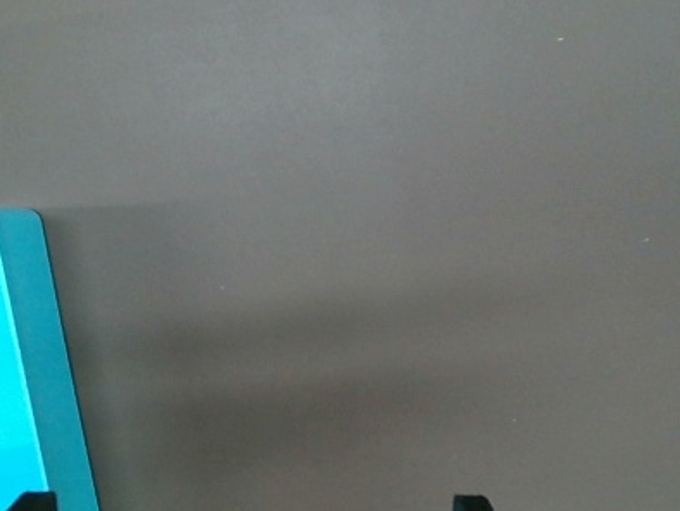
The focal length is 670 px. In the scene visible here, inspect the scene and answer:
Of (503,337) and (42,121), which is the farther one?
(503,337)

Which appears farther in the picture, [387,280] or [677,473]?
[677,473]

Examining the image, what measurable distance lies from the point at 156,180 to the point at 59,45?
0.415 feet

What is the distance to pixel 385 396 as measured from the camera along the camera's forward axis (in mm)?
558

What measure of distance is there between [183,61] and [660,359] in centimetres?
45.5

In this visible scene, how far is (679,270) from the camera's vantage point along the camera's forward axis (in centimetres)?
55.7

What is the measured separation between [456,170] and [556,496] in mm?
291

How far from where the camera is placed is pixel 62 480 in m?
0.48

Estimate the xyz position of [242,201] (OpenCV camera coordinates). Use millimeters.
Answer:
(-78, -43, 529)

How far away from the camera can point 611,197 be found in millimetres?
545

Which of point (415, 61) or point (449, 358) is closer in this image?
point (415, 61)

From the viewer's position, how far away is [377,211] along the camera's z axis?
1.758ft

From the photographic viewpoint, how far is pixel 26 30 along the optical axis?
50.1cm

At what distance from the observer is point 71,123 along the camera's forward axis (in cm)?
51.3

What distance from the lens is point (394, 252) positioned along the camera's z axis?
0.54m

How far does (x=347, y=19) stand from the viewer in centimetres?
51.5

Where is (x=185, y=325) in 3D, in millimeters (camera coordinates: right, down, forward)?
(-126, 57, 540)

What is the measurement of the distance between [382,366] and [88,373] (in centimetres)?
24.2

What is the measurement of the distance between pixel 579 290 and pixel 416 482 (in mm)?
209

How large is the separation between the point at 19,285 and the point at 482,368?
36.3cm

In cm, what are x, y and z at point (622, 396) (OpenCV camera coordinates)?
(23.5, 11.7, 56.9)
